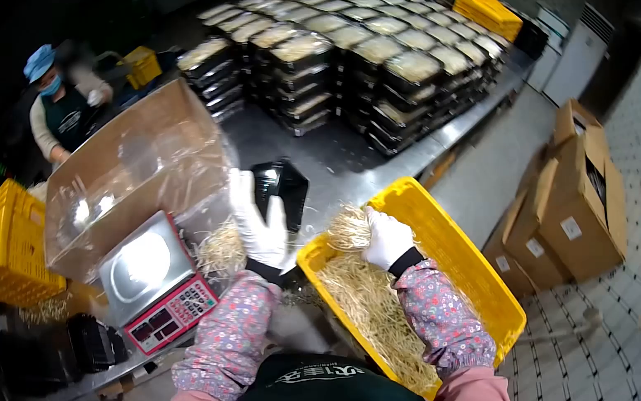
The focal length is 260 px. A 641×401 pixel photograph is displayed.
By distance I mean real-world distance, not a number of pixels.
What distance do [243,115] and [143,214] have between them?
56.6 cm

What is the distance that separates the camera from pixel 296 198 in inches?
21.14

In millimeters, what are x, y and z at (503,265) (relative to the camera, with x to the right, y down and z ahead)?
(1158, 413, 1268)

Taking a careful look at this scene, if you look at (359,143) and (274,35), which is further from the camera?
(359,143)

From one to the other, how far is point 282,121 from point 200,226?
440 mm

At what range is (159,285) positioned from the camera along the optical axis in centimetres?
52.5

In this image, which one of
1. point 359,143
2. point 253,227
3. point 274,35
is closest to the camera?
point 253,227

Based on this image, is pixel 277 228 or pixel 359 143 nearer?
pixel 277 228

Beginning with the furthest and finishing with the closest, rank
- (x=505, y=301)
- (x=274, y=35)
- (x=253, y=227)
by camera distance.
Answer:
(x=274, y=35) → (x=505, y=301) → (x=253, y=227)

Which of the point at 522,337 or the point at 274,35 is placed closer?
the point at 274,35

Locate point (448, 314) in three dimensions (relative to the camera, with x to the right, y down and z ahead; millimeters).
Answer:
(202, 180, 337)

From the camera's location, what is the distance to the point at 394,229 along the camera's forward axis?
44.2 cm

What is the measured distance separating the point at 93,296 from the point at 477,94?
68.78 inches

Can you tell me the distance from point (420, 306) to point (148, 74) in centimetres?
290.8

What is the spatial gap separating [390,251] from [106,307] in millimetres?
881

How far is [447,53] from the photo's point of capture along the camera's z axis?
64.7 cm

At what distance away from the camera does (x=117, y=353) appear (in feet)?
1.573

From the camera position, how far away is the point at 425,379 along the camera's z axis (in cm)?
55.1

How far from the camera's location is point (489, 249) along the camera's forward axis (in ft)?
4.702

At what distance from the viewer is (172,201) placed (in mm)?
656

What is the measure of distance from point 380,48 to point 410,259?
1.901ft

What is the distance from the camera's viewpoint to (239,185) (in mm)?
364

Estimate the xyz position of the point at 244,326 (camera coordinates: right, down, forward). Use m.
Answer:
(-0.115, 0.193, 0.345)
